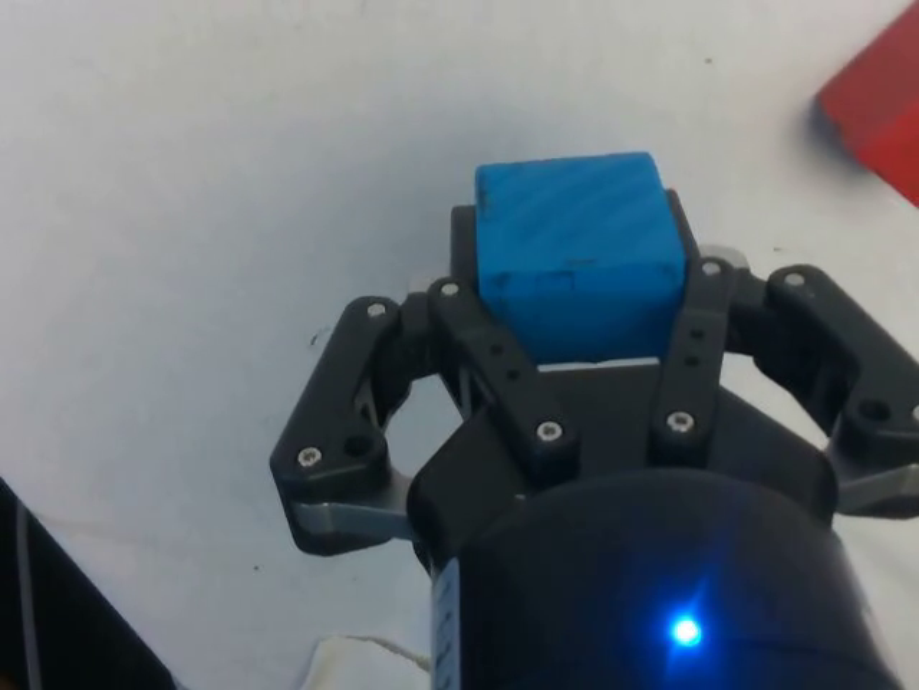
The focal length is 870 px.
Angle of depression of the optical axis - 49 deg
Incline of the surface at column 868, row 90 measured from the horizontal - 90 deg
